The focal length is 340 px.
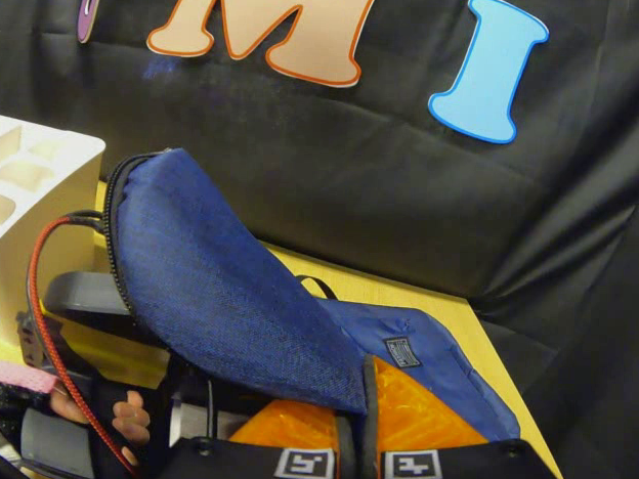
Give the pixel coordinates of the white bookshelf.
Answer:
(3,202)

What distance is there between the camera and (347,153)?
1.696ft

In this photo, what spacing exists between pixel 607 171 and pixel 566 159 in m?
0.13

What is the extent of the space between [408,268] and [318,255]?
17.8 centimetres

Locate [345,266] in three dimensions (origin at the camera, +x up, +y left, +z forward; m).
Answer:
(-0.060, -0.050, 0.633)

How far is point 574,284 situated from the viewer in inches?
24.04

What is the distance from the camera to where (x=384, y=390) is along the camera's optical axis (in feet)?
0.35

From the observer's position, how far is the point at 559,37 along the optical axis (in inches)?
14.73

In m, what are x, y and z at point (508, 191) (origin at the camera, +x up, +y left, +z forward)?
(0.098, -0.349, 0.529)

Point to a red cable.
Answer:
[48, 343]

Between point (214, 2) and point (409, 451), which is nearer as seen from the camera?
point (409, 451)

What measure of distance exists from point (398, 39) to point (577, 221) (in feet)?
1.80

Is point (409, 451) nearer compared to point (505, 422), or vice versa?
point (409, 451)

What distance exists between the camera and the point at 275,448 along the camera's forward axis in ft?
0.23

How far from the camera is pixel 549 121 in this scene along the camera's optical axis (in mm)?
457

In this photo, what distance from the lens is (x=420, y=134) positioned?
0.49 m

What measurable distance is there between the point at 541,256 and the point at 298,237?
515 mm

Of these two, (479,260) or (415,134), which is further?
(479,260)

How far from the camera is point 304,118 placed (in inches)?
19.34
